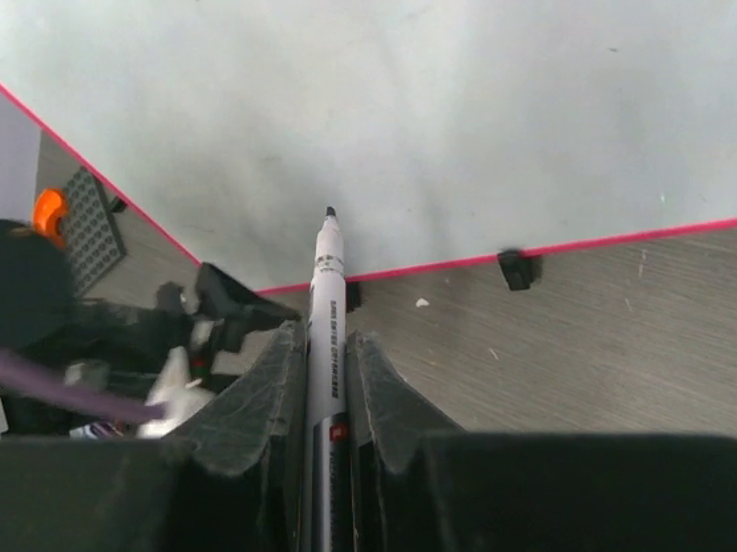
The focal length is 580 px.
Prompt: What's the distance to point [430, 430] from the camera position?
Response: Roughly 8.1 cm

Prompt: What's the distance to the white marker seen at [326, 289] from the camera position?
Response: Roughly 15.1 cm

Prompt: What's the distance to the whiteboard seen at [422, 101] from the camera position?
Response: Roughly 27.8 cm

